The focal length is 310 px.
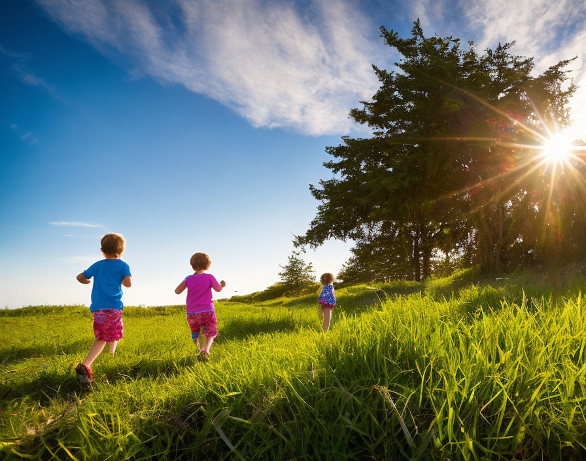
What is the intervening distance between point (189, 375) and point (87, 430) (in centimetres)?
84

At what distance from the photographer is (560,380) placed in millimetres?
1728

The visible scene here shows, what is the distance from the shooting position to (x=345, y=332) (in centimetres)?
267

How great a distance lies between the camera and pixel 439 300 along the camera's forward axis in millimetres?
5883

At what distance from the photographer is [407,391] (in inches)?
67.9

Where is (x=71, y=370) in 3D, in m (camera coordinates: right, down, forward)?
(-3.20, 2.03, 4.42)

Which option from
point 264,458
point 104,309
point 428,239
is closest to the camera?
point 264,458

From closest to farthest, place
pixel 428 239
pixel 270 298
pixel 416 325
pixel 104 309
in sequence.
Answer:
1. pixel 416 325
2. pixel 104 309
3. pixel 428 239
4. pixel 270 298

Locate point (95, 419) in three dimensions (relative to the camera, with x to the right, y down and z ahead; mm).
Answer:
(-1459, 1391, 2258)

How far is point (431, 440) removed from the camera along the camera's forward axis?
150 centimetres

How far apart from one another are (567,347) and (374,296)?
10.6 metres

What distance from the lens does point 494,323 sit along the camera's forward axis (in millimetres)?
2771

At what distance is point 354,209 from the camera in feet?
47.0

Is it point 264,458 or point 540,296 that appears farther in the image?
point 540,296

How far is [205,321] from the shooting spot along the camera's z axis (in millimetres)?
5648

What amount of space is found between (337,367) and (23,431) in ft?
8.24

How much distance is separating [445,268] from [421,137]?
15.5m

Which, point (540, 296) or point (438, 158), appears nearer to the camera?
point (540, 296)

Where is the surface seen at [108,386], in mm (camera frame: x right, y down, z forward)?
(-2241, 1884, 3713)

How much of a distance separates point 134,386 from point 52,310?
13.0 meters

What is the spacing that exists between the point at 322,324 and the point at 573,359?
19.3ft

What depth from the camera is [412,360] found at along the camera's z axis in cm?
205

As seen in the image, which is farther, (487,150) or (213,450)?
(487,150)
